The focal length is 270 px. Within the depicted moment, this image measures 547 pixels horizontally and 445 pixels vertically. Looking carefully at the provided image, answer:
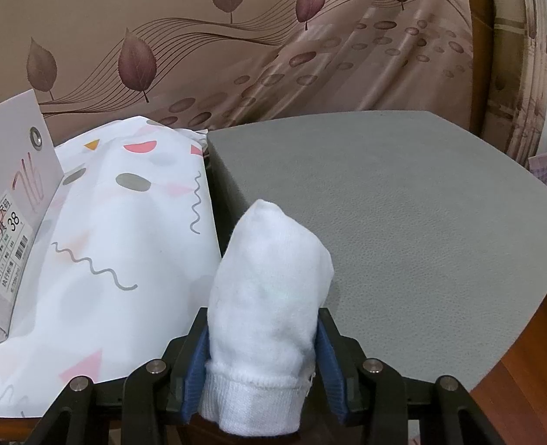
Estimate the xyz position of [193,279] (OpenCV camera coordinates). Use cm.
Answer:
(-4.6, 3.2, 14.6)

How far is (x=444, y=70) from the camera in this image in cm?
44.9

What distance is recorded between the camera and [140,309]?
110 mm

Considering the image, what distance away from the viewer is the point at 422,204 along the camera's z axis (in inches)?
8.46

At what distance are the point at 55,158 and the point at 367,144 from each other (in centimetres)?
37.2

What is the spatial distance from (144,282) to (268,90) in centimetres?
34.8

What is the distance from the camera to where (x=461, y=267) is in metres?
0.16

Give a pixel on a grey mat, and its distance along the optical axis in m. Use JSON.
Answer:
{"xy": [417, 221], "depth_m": 0.197}

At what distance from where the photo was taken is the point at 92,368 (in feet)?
0.26

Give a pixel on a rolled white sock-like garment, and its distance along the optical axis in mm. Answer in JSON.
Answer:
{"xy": [266, 295], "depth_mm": 94}

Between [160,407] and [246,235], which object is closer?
[160,407]

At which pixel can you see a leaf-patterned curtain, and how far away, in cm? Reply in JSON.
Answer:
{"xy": [264, 38], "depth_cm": 35.3}

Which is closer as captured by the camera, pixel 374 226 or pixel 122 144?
pixel 374 226

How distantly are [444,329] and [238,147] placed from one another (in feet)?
0.92

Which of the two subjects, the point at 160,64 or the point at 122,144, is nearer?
the point at 122,144

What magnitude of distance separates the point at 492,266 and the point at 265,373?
0.624 ft

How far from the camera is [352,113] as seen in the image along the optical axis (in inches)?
16.72

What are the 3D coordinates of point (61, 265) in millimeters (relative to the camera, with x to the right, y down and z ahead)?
(-130, 23, 125)

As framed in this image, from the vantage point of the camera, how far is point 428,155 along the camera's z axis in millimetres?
298

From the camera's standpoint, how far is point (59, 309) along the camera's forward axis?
102mm
